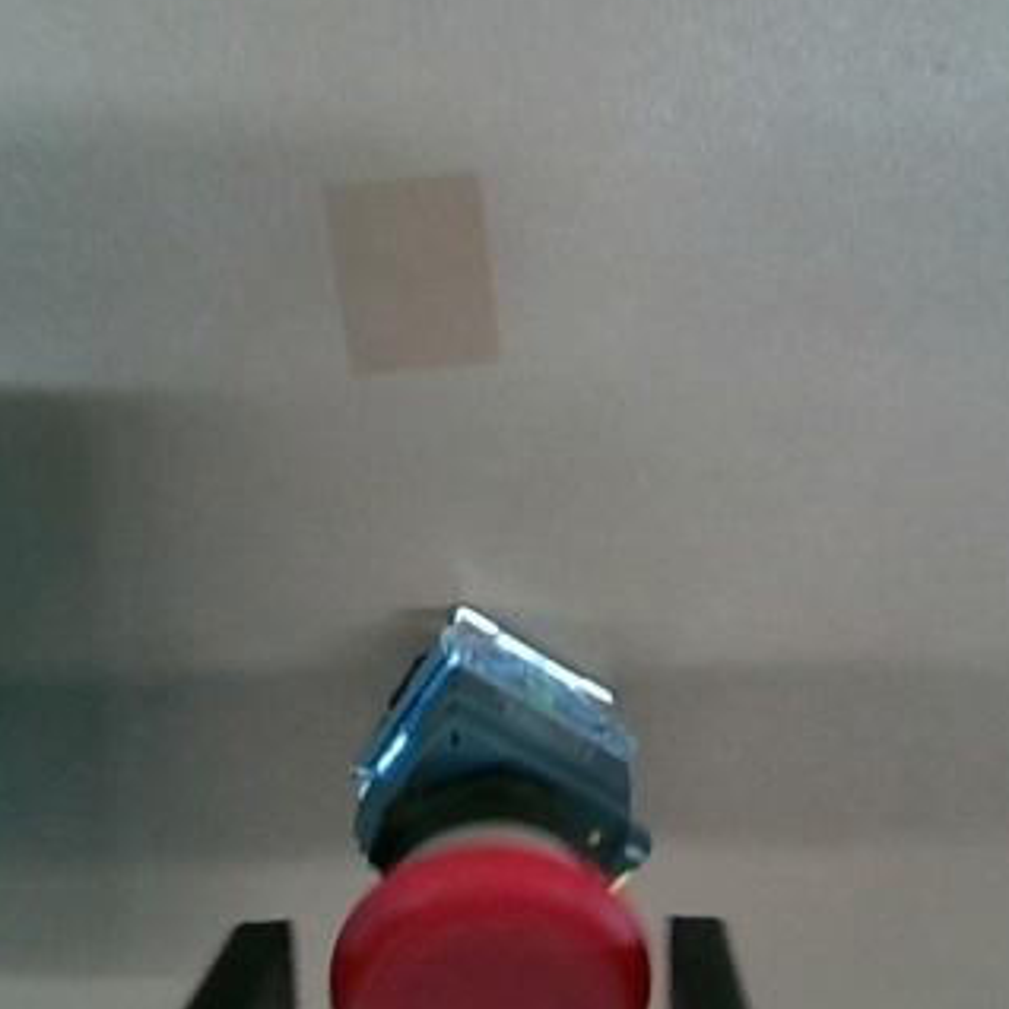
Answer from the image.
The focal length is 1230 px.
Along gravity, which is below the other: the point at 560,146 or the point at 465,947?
the point at 560,146
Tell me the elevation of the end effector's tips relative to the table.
5.8 cm
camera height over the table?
19.6 cm
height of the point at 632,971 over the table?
7.5 cm
